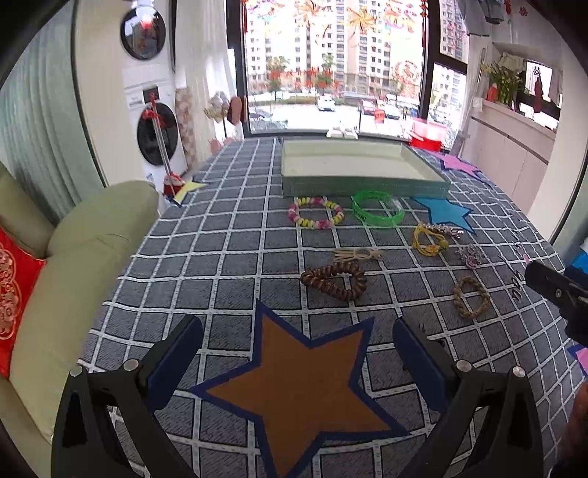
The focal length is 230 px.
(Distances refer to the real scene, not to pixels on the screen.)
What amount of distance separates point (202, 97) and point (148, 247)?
1.91 m

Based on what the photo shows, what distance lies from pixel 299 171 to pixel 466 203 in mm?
324

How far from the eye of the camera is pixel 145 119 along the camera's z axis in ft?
3.50

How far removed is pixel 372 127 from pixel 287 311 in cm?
223.6

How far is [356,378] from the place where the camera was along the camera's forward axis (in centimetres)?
14.6

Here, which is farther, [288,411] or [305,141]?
[305,141]

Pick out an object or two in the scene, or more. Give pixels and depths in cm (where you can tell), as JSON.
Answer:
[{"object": "tan braided bracelet", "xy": [471, 297]}, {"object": "shallow green tray", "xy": [364, 184], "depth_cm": 31.4}, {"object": "green bangle", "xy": [377, 209]}, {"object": "pink-yellow bead bracelet", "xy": [316, 213]}, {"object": "green sofa", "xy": [74, 265]}, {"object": "brown coil band", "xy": [334, 281]}]

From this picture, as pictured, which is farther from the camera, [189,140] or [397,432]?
[189,140]

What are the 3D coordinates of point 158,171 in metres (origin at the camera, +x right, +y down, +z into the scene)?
(-0.999, -0.577, 1.350)

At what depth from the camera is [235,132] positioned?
1.79m

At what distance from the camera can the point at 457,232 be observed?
25.9 cm

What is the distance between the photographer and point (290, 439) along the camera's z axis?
0.11 meters

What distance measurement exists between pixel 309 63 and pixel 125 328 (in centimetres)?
223.1

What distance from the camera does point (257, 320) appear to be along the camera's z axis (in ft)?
0.61

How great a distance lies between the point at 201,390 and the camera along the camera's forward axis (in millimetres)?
137

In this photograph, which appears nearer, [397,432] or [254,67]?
[397,432]

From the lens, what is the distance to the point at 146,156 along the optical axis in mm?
1173

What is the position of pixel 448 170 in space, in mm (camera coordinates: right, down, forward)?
(372, -198, 441)
